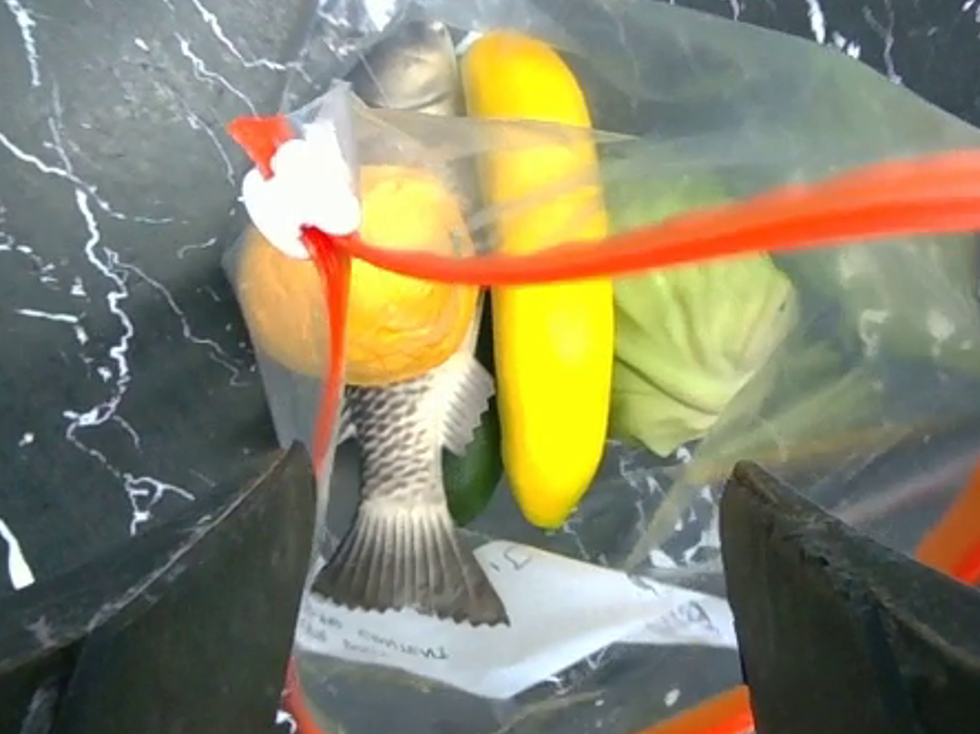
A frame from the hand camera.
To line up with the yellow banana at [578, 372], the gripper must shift right.
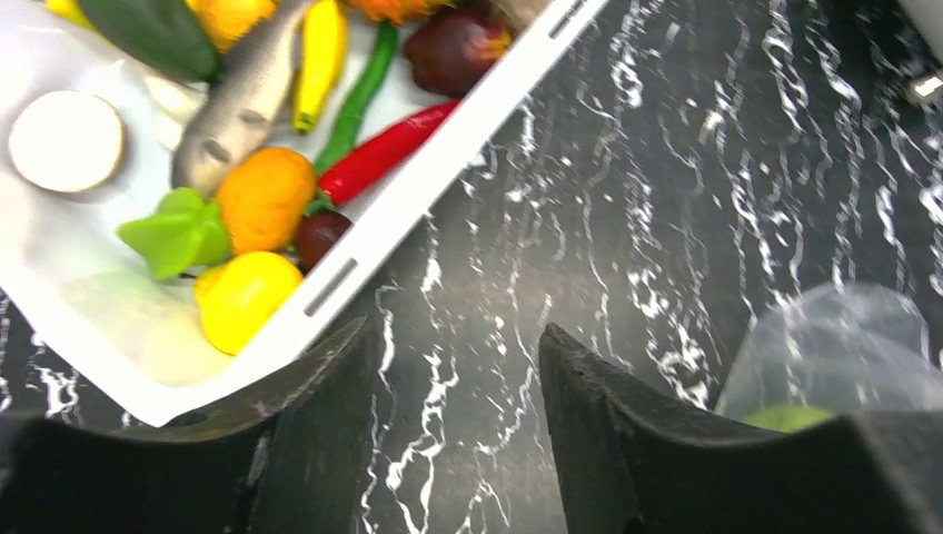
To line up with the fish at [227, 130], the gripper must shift left.
